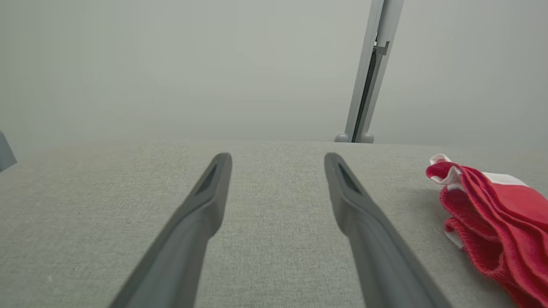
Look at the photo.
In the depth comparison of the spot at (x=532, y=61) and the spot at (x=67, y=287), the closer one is the spot at (x=67, y=287).
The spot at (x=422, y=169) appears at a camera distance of 34.7 centimeters.
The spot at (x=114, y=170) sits 32.2 centimeters from the camera.
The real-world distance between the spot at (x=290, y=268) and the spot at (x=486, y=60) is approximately 83.3 centimeters.
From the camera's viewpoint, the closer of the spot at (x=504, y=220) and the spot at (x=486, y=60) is the spot at (x=504, y=220).
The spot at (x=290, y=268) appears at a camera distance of 19.9 centimeters.
